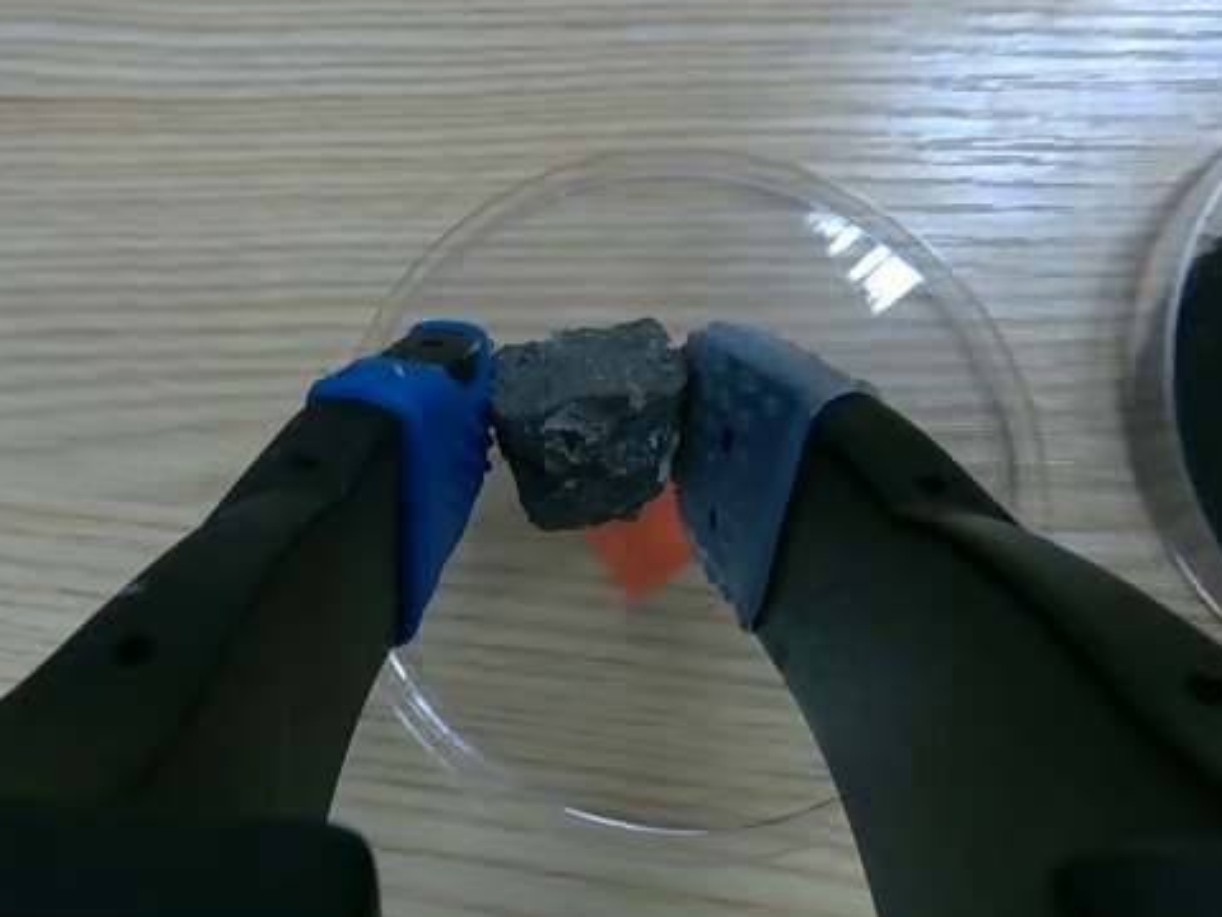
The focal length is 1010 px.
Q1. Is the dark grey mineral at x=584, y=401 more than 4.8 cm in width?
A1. no

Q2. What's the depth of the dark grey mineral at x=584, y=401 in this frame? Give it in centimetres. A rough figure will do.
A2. 13 cm from the camera.

